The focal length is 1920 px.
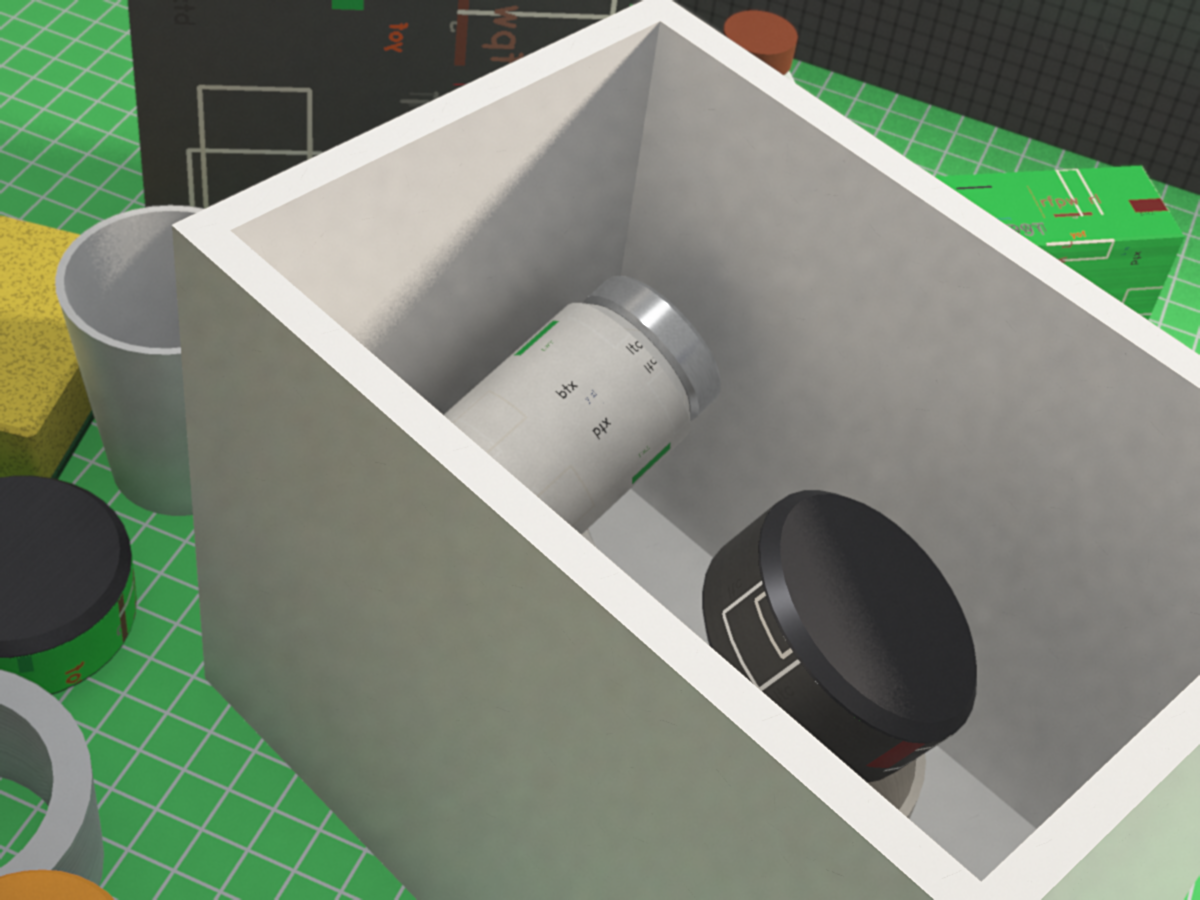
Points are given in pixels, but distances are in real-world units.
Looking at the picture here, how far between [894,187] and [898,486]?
0.116 meters

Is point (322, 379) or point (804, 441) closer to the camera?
point (322, 379)

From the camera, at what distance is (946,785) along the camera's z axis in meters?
0.709

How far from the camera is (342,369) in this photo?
51.8 cm

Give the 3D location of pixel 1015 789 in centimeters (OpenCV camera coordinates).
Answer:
(15.1, 12.3, 69.9)

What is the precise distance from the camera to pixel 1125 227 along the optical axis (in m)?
0.663

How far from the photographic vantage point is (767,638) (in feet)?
1.773

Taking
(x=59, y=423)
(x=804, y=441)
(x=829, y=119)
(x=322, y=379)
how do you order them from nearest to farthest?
(x=322, y=379) → (x=829, y=119) → (x=804, y=441) → (x=59, y=423)

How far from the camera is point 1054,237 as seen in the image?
0.655 m

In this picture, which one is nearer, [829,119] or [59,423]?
[829,119]

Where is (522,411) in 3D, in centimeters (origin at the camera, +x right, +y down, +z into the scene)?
(-2.6, -1.3, 63.3)

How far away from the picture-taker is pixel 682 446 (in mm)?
751

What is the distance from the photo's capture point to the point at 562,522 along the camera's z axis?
0.489 metres

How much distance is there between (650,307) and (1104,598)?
177mm

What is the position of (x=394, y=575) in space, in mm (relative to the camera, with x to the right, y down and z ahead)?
(-59, 36, 550)

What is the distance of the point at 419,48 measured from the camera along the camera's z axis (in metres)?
0.773

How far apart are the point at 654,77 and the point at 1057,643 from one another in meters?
0.236

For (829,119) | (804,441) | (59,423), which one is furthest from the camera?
(59,423)

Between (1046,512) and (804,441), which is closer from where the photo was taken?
(1046,512)

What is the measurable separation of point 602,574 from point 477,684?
8.2 centimetres

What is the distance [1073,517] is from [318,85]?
0.358 meters

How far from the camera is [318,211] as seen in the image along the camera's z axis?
0.574 m

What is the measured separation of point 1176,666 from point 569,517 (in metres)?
0.200
